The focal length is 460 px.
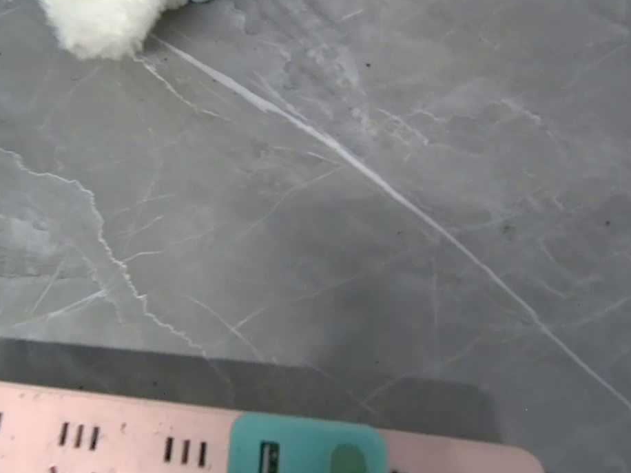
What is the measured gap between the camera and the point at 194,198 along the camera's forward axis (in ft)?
0.706

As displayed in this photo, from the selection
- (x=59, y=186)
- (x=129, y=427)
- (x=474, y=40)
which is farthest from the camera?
(x=474, y=40)

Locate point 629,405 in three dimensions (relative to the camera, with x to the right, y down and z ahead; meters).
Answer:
(0.107, 0.056, 0.192)

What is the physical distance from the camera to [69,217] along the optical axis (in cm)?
21.1

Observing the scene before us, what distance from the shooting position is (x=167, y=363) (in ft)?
0.626

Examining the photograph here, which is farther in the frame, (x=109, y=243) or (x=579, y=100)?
(x=579, y=100)

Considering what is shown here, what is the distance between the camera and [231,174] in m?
0.220

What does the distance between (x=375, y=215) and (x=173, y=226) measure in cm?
9.1

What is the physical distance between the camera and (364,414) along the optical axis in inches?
7.39

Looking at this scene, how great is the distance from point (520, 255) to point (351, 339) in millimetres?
74

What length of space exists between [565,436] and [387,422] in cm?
6.0

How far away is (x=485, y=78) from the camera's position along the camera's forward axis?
23.6cm

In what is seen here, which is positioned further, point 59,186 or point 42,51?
point 42,51

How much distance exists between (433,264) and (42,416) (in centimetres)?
16.5

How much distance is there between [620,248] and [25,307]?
0.253 metres

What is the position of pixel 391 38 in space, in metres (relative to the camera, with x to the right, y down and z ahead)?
(0.035, -0.091, 0.243)

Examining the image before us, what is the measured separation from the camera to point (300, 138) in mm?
226

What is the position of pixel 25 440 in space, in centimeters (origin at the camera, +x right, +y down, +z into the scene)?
(-10.7, 7.1, 15.3)

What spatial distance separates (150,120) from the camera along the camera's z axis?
0.751 ft

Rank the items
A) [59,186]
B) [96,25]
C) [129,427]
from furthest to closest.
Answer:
[59,186] → [96,25] → [129,427]

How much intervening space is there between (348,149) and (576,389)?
12.3 cm

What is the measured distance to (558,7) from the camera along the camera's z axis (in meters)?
0.248

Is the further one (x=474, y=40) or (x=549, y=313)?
(x=474, y=40)
